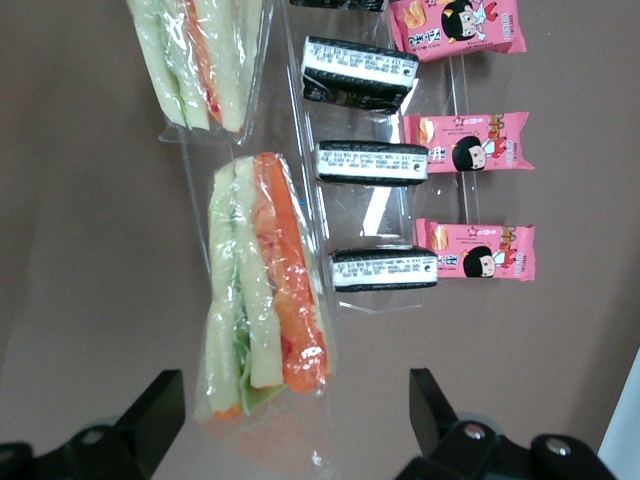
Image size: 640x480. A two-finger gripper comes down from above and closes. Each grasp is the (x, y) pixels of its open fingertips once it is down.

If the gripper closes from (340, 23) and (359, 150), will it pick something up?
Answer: No

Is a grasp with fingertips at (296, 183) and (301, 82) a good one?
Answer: No

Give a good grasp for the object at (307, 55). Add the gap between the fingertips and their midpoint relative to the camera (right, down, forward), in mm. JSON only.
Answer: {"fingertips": [[318, 119], [387, 42]], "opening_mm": 73, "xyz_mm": [20, -113, 272]}

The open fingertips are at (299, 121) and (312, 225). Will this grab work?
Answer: No

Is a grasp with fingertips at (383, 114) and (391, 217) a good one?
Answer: Yes

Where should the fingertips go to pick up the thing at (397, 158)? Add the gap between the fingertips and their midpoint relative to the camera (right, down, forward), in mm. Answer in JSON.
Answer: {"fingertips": [[364, 202], [365, 130]], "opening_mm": 51, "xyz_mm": [30, -54, 280]}

